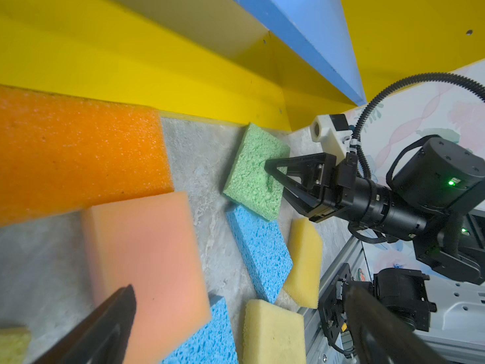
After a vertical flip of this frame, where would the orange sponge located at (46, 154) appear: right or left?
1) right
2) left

2

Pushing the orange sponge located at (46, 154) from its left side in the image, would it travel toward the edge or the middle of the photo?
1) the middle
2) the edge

1

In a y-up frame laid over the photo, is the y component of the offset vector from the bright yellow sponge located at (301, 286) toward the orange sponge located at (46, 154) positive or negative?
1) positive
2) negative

1

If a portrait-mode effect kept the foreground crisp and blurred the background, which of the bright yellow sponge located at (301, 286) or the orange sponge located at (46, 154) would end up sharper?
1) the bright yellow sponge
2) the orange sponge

2

